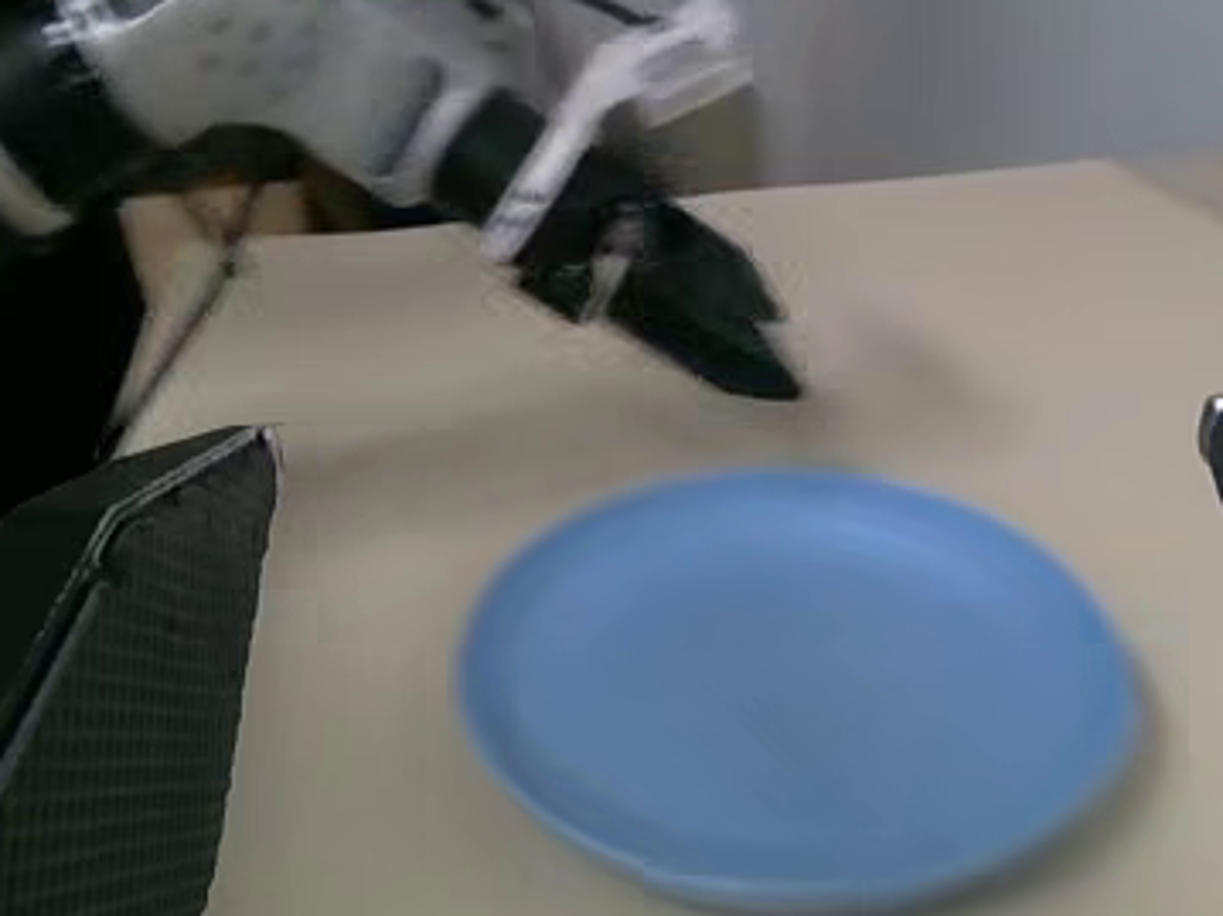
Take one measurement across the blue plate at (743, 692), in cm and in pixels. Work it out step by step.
Real span ≈ 18.0 cm
Edges: (458, 692), (1142, 692)
Span in pixels = 1142 - 458 = 684 px
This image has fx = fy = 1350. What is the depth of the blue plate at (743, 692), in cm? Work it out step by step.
Distance from the camera = focal length * real span / span in pixels = 1350 * 18.0 / 684 = 35.5 cm
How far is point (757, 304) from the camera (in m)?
0.478
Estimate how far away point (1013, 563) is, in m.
0.405
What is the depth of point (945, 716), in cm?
36.6
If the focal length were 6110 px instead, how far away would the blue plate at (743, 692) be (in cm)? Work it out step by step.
Distance from the camera = focal length * real span / span in pixels = 6110 * 18.0 / 684 = 160.8 cm
